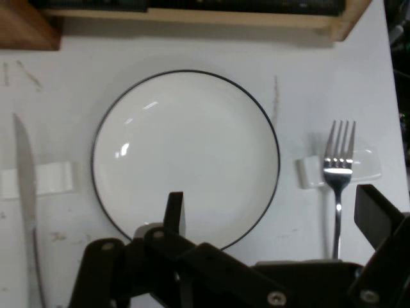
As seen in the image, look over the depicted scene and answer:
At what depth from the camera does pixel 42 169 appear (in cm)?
39.3

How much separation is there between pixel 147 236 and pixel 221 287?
4.3cm

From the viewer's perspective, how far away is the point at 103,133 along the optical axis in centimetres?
38.4

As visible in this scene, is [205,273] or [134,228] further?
[134,228]

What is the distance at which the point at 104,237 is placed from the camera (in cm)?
39.7

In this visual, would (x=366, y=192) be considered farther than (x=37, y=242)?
No

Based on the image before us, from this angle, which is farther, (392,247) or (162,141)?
(162,141)

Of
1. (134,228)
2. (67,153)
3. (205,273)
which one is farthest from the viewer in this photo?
(67,153)

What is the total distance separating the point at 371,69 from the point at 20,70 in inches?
15.00

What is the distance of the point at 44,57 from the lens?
431mm

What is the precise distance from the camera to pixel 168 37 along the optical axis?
43.1cm

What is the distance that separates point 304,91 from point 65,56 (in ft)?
0.868

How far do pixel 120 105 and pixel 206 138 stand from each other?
9.4 cm

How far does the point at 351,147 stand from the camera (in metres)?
0.389

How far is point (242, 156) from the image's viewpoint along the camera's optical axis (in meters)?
0.399

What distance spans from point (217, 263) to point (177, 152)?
30.0 centimetres

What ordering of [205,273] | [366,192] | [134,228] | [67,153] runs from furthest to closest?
[67,153], [134,228], [366,192], [205,273]

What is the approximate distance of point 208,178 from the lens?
0.399m

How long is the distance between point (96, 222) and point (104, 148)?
0.078 metres

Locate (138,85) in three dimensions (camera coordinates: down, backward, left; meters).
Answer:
(-0.070, -0.395, 0.068)

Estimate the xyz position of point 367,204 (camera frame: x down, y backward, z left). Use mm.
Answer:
(22, -166, -69)

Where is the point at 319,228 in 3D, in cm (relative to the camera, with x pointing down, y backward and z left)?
(7.5, -39.3, -11.5)

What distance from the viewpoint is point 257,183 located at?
0.389 m
